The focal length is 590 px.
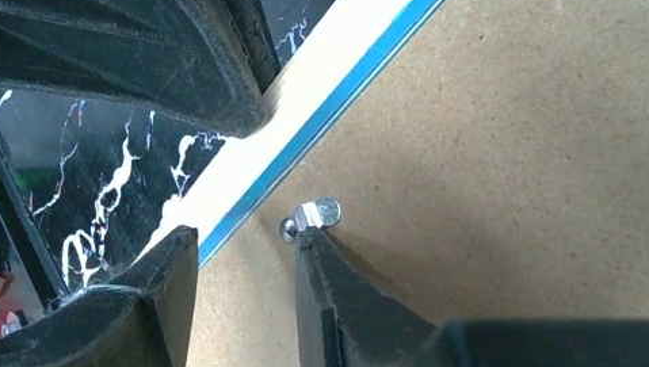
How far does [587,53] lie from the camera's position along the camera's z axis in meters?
0.11

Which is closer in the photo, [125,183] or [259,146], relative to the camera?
[259,146]

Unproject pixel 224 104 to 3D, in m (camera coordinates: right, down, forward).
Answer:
(-0.023, -0.018, 0.132)

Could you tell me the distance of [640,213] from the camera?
103 mm

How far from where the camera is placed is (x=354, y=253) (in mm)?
145

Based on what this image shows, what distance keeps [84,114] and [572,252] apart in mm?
205

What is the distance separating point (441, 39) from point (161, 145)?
121 millimetres

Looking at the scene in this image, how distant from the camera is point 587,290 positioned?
0.11m

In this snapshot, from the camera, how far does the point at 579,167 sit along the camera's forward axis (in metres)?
0.11

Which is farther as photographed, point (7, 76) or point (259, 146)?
point (259, 146)

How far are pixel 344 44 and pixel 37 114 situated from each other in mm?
207

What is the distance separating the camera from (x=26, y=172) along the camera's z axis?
291mm

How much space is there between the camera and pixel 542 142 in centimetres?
11.3

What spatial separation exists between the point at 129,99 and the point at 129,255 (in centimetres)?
12.0

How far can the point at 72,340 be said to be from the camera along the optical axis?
7.3cm

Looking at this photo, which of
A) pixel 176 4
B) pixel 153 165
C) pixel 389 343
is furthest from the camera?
pixel 153 165

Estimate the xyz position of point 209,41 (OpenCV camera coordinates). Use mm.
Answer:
(-23, -28, 114)

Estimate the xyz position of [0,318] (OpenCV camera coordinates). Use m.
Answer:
(-0.190, 0.080, 0.330)

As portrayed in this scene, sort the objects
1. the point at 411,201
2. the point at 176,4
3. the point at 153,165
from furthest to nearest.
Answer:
the point at 153,165
the point at 411,201
the point at 176,4

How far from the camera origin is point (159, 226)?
21.7 cm

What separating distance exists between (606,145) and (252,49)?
75 millimetres
